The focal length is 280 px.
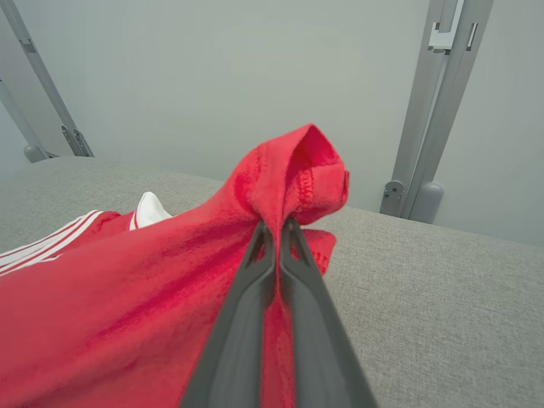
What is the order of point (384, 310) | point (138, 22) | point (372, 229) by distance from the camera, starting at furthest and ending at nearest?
point (138, 22) > point (372, 229) > point (384, 310)

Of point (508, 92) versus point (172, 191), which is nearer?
point (172, 191)

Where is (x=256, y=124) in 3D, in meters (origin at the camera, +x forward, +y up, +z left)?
(0.606, 0.172, 0.033)

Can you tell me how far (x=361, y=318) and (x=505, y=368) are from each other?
8.9 centimetres

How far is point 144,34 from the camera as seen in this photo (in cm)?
58.5

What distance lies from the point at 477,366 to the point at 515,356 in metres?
0.029

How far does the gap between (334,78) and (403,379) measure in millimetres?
453

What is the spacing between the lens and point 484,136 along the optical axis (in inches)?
17.68

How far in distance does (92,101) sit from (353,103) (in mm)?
738

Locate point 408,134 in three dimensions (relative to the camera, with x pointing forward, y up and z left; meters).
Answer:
(0.492, 0.123, -0.240)

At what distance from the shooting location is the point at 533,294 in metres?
0.213

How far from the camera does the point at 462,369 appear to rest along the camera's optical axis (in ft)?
0.561

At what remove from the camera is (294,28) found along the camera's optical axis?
0.461m

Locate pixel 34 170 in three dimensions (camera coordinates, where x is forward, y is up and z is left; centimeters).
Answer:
(43.9, 5.4, 38.9)

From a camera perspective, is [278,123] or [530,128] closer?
[530,128]

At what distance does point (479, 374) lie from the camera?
16.8cm

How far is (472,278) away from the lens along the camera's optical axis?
0.228 metres

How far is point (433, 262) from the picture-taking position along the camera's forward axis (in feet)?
0.804

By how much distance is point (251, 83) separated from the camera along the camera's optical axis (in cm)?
55.2

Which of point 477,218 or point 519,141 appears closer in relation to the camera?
point 519,141

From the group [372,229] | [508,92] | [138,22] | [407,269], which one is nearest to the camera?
[407,269]

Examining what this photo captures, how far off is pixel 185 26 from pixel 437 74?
1.523 feet

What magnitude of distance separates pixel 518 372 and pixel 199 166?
2.371 feet
